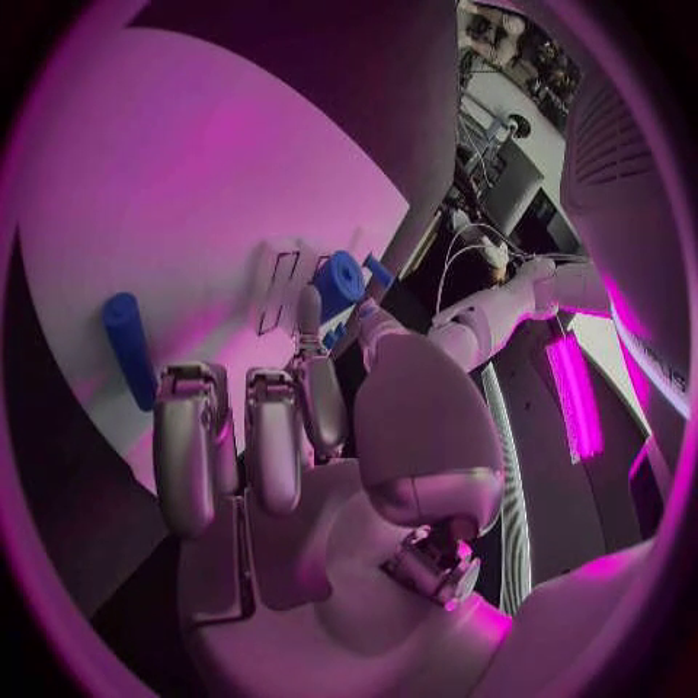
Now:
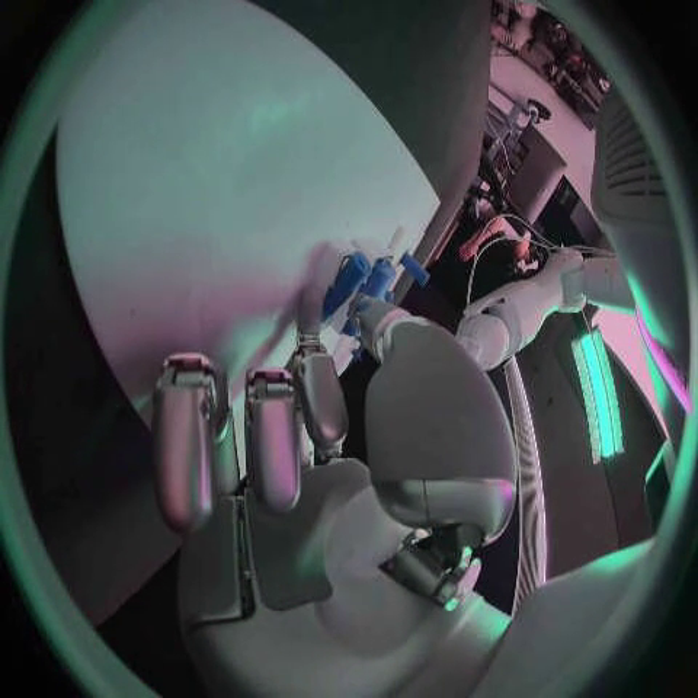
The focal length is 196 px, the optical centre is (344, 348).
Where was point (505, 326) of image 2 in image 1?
[474, 333]
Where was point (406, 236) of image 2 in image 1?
[366, 237]
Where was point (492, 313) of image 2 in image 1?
[461, 321]
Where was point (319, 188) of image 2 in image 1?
[258, 187]
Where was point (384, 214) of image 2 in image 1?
[339, 216]
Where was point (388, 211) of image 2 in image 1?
[344, 213]
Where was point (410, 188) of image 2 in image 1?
[369, 191]
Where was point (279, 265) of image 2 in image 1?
[222, 262]
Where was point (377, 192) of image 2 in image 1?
[328, 193]
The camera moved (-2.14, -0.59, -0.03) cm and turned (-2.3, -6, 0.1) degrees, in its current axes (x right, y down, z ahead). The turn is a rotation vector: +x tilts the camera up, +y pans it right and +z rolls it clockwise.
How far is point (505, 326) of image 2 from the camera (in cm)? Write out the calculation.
Match in image 1: (474, 333)
Lens distortion: too large to triangulate
Estimated depth ≈ 29.6 cm
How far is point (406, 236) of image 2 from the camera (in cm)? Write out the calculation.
Match in image 1: (366, 237)
Lens distortion: too large to triangulate
Estimated depth ≈ 22.2 cm
